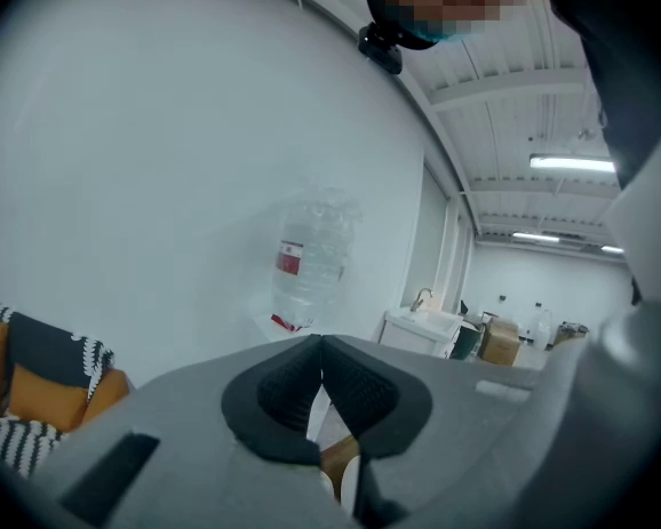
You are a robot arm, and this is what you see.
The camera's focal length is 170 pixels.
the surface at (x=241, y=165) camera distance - 22 in.
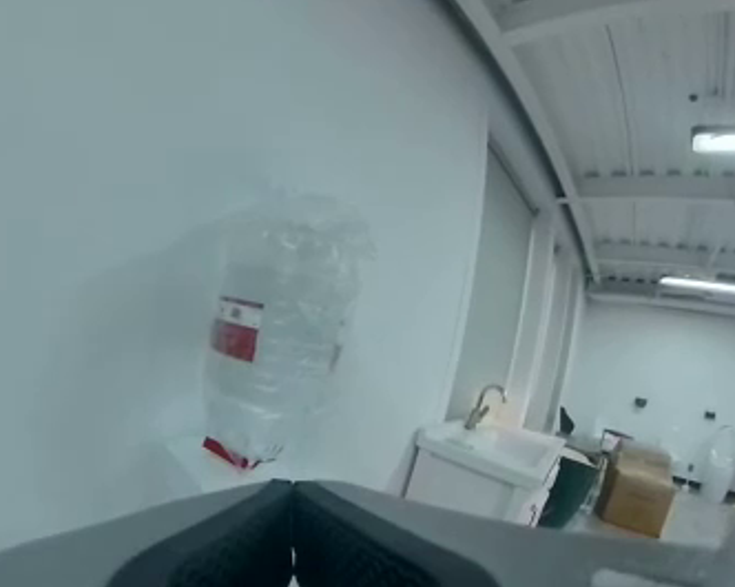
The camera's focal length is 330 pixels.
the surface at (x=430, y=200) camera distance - 52 in.
